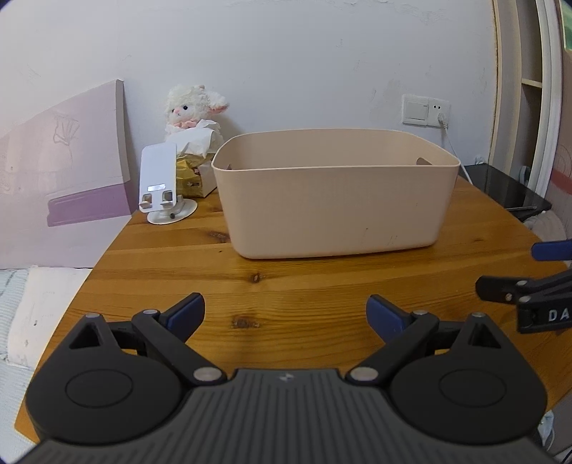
Compute the depth of the beige plastic bin at pixel <332, 199> in camera coordinates.

Close to 25.9 cm.

Is it the case that the white phone stand at pixel <161, 185> lies farther from the camera than the plush lamb at pixel <193, 106>?

No.

quick q: the spot at <499, 258> under 67 cm from the cam?

Yes.

How far into the scene is the pink board at pixel <60, 171>, counting from the camera?

Close to 58.0 cm.

Which has the larger distance to the camera, the round wooden table at pixel <286, 285> or the spot at <378, 95>?

Farther: the spot at <378, 95>

